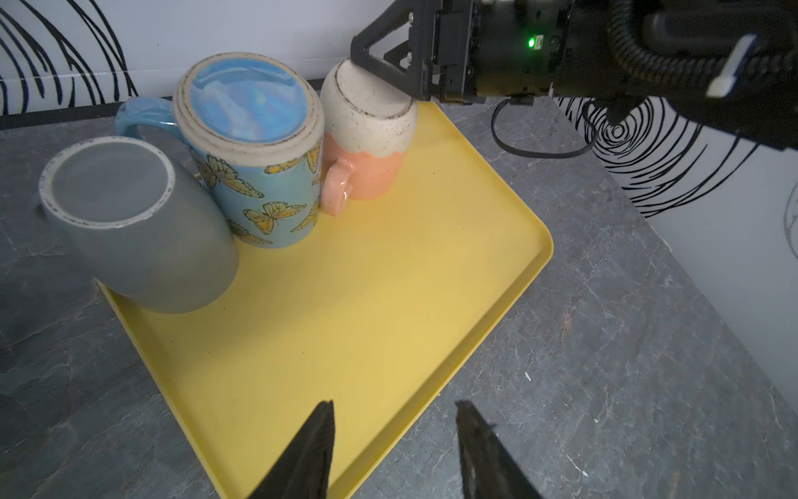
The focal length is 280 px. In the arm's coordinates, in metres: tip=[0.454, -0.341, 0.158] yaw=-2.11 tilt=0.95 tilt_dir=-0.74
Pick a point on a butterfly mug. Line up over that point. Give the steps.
Butterfly mug: at (259, 172)
Spot straight below the gripper: (343, 407)
Gap right in the picture ≈ -0.069 m
Gap up in the picture ≈ 0.117 m
Picture right, in the arm's axes = (cos(yaw), sin(yaw)) = (cos(-2.11), sin(-2.11)) = (-0.513, -0.858)
Picture up, in the arm's axes = (-sin(yaw), cos(yaw)) = (0.858, -0.513)
Move = gap right × picture right + gap up × picture up = -0.069 × (-0.513, -0.858) + 0.117 × (0.858, -0.513) = (0.136, -0.001) m
New position = tip + move = (0.454, -0.341) + (0.136, -0.001) = (0.590, -0.342) m
Length of the move = √(0.136² + (-0.001)²) = 0.136 m
Lined up before the move (within 0.02 m)? 0.136 ≥ 0.02, so no
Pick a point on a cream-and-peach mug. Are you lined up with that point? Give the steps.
Cream-and-peach mug: at (371, 147)
Spot straight below the gripper: (343, 407)
Gap right in the picture ≈ 0.001 m
Gap up in the picture ≈ 0.183 m
Picture right, in the arm's axes = (cos(yaw), sin(yaw)) = (cos(-2.11), sin(-2.11)) = (-0.513, -0.858)
Picture up, in the arm's axes = (-sin(yaw), cos(yaw)) = (0.858, -0.513)
Move = gap right × picture right + gap up × picture up = 0.001 × (-0.513, -0.858) + 0.183 × (0.858, -0.513) = (0.157, -0.095) m
New position = tip + move = (0.454, -0.341) + (0.157, -0.095) = (0.611, -0.436) m
Length of the move = √(0.157² + (-0.095)²) = 0.184 m
Lined up (within 0.02 m)? 0.184 ≥ 0.02, so no
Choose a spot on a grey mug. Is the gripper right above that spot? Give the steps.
Grey mug: at (143, 242)
Spot straight below the gripper: (343, 407)
Gap right in the picture ≈ -0.117 m
Gap up in the picture ≈ 0.073 m
Picture right, in the arm's axes = (cos(yaw), sin(yaw)) = (cos(-2.11), sin(-2.11)) = (-0.513, -0.858)
Picture up, in the arm's axes = (-sin(yaw), cos(yaw)) = (0.858, -0.513)
Move = gap right × picture right + gap up × picture up = -0.117 × (-0.513, -0.858) + 0.073 × (0.858, -0.513) = (0.123, 0.063) m
New position = tip + move = (0.454, -0.341) + (0.123, 0.063) = (0.577, -0.278) m
Length of the move = √(0.123² + 0.063²) = 0.138 m
Lined up (within 0.02 m)? 0.138 ≥ 0.02, so no
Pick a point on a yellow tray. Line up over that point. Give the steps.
Yellow tray: at (367, 324)
Spot straight below the gripper: (343, 407)
Gap right in the picture ≈ 0.016 m
Gap up in the picture ≈ 0.062 m
Picture right, in the arm's axes = (cos(yaw), sin(yaw)) = (cos(-2.11), sin(-2.11)) = (-0.513, -0.858)
Picture up, in the arm's axes = (-sin(yaw), cos(yaw)) = (0.858, -0.513)
Move = gap right × picture right + gap up × picture up = 0.016 × (-0.513, -0.858) + 0.062 × (0.858, -0.513) = (0.045, -0.046) m
New position = tip + move = (0.454, -0.341) + (0.045, -0.046) = (0.499, -0.387) m
Length of the move = √(0.045² + (-0.046)²) = 0.064 m
Lined up before the move (within 0.02 m)? 0.064 ≥ 0.02, so no
